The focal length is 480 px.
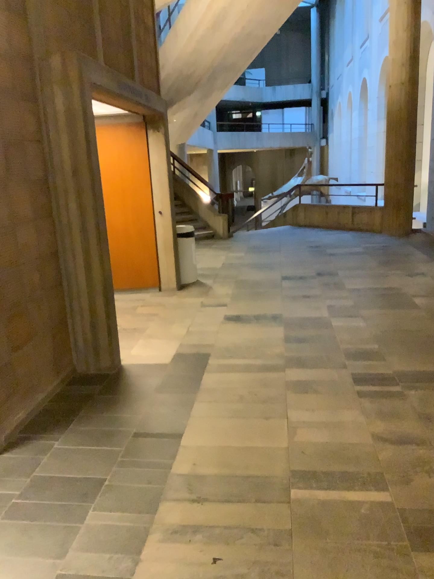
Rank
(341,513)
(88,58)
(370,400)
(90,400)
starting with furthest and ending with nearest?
(88,58)
(90,400)
(370,400)
(341,513)

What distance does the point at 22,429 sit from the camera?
2.88m

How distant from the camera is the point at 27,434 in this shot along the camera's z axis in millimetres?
2826

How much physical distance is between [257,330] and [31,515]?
2617 millimetres

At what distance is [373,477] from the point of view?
7.55 ft

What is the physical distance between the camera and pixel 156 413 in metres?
3.02

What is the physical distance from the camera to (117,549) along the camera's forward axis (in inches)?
77.5

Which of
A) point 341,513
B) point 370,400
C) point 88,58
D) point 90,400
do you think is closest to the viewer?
point 341,513

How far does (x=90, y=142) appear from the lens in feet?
10.9

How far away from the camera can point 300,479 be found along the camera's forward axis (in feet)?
7.60

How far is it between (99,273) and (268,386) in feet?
4.81

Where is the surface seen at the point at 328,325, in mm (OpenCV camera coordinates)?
(1027, 391, 4445)

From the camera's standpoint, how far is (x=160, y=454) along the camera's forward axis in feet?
8.49

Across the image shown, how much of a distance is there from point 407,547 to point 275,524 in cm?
52

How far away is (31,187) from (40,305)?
77 cm

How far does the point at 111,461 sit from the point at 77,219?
1.69 meters

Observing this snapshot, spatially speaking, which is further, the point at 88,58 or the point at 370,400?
the point at 88,58

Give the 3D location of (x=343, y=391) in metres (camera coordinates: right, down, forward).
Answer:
(0.84, 0.71, 3.17)

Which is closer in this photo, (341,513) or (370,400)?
(341,513)

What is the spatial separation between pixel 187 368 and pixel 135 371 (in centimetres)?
40

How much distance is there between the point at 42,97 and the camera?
3.29 metres

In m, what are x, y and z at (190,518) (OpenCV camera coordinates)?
(-0.11, 1.02, 2.11)
